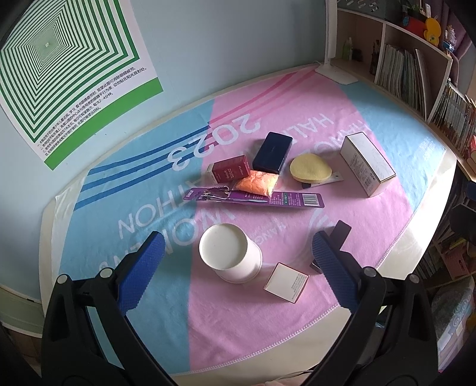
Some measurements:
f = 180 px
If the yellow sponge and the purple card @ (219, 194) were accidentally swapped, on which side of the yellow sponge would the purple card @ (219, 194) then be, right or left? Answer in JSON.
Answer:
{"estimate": "right"}
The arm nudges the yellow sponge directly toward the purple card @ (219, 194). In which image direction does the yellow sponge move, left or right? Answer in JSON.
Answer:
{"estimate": "left"}
